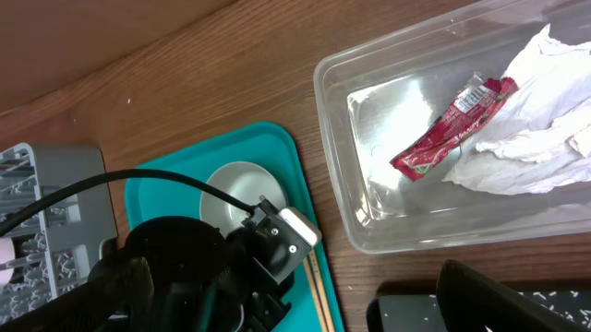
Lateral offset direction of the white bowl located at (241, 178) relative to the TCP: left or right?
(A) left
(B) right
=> A
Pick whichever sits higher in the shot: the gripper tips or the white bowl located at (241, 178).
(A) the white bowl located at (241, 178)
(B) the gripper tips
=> A
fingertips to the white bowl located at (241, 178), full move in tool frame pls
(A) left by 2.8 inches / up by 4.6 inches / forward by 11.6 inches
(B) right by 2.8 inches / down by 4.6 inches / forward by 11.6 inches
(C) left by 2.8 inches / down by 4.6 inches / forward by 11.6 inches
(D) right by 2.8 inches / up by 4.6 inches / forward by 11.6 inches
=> C
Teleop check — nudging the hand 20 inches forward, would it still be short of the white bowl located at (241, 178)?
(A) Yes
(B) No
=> B
